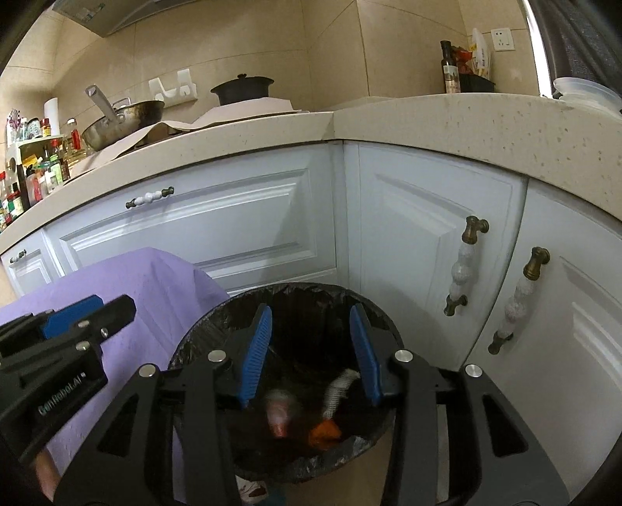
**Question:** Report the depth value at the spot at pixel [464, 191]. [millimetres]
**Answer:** 207 millimetres

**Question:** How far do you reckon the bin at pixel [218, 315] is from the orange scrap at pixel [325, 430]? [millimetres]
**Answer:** 224 millimetres

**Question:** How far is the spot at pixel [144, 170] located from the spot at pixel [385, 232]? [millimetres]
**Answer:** 483 millimetres

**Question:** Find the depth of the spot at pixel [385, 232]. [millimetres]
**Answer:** 415 millimetres

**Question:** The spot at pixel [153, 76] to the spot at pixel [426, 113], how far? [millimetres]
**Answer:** 1090 millimetres

